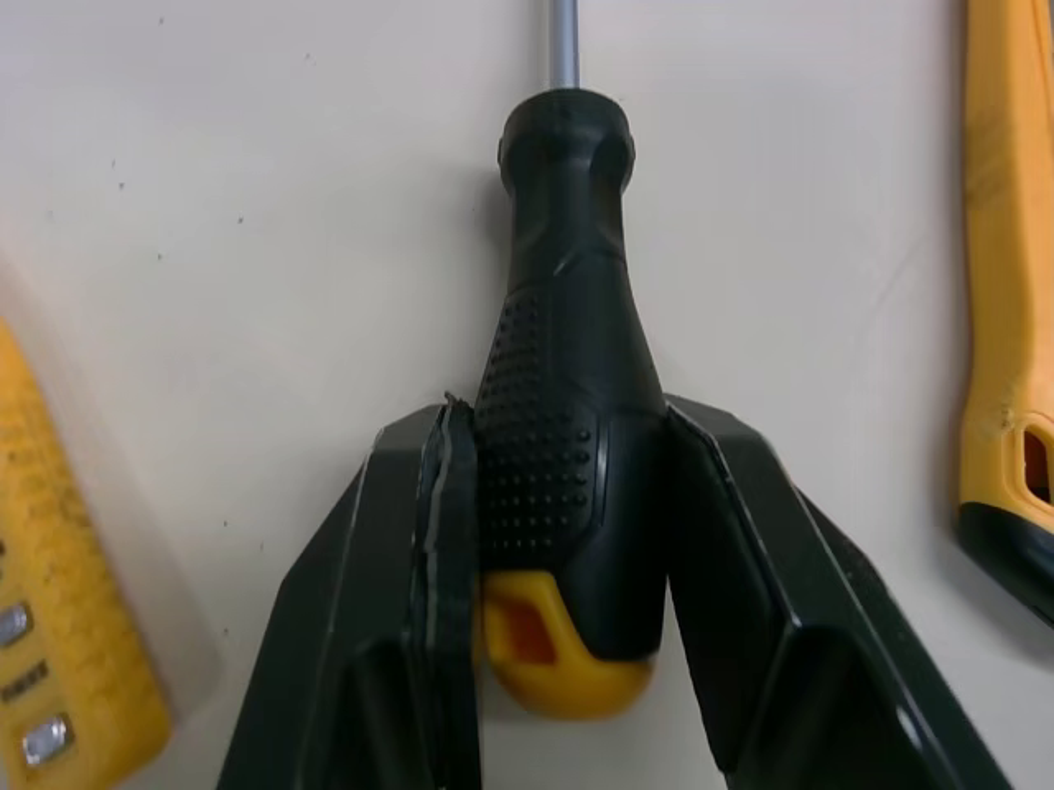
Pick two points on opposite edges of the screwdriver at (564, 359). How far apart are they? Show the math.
Real size ≈ 2.2 cm
Edge pixels: (488, 359), (651, 359)
Size in the image = 651 - 488 = 163 px
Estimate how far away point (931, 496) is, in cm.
10.3
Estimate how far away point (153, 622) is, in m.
0.092
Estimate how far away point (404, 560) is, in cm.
6.1
